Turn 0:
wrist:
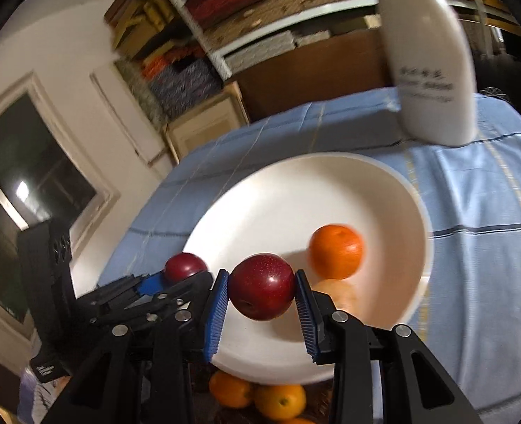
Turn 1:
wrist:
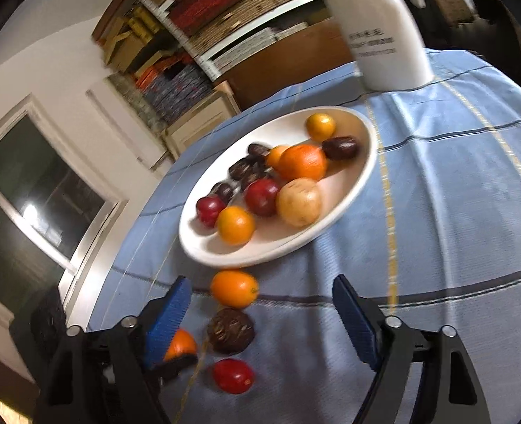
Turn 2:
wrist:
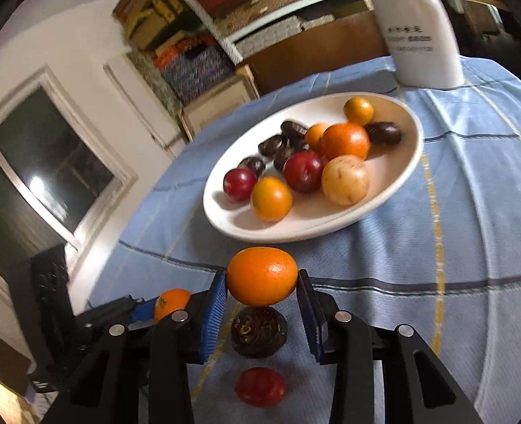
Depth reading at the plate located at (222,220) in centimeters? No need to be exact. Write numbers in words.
Twenty-one centimetres
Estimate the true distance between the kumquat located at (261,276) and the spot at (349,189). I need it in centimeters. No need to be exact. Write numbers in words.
Ten centimetres
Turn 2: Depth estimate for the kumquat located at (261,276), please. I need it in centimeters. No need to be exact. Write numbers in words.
Ten centimetres
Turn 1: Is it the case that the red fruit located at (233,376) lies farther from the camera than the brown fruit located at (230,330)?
No
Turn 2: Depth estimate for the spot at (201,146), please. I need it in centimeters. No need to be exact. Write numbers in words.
Fifty-seven centimetres
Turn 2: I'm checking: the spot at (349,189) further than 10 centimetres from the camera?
Yes
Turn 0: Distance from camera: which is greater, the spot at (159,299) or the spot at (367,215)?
The spot at (367,215)
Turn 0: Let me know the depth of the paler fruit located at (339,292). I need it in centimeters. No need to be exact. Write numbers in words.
Thirteen centimetres
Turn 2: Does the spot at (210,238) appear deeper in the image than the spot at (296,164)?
Yes
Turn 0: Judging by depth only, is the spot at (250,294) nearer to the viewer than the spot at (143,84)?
Yes
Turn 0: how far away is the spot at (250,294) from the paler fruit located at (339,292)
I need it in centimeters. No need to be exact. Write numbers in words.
Six centimetres
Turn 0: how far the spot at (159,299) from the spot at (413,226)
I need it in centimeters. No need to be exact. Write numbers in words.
Twenty-one centimetres
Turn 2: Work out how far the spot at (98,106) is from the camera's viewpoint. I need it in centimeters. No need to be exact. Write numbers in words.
Ninety-eight centimetres
